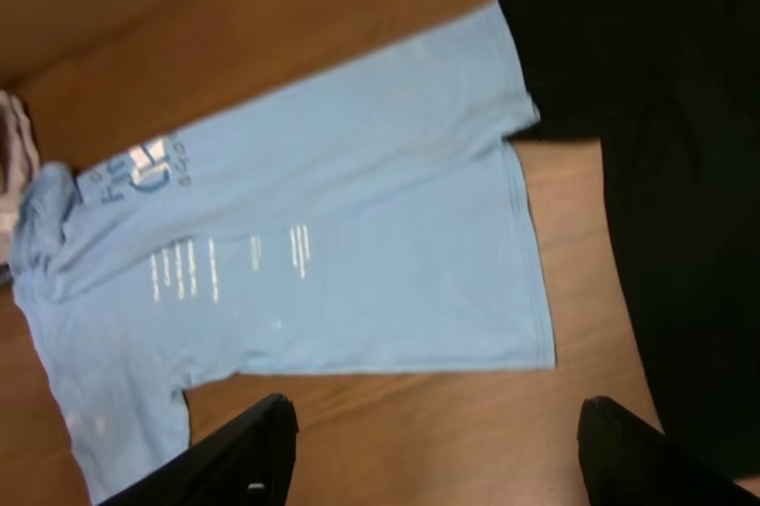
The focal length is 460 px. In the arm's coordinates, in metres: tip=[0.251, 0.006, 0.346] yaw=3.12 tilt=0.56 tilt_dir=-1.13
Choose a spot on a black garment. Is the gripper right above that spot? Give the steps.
Black garment: pixel (729, 90)
Spot straight below the gripper: (538, 314)
Offset right in the picture ≈ 0.166 m
Offset up in the picture ≈ 0.198 m
Picture right, in the arm's axes = (cos(yaw), sin(yaw)) = (cos(3.12), sin(3.12)) = (-1.000, 0.022)
Picture up, in the arm's axes = (-sin(yaw), cos(yaw)) = (-0.022, -1.000)
Move = offset right × picture right + offset up × picture up = 0.166 × (-1.000, 0.022) + 0.198 × (-0.022, -1.000) = (-0.170, -0.194) m
Target = tip + move = (0.251, 0.006) + (-0.170, -0.194) = (0.081, -0.188) m
Length of the move = √((-0.170)² + (-0.194)²) = 0.258 m
Lined up (within 0.02 m)? 0.258 ≥ 0.02, so no
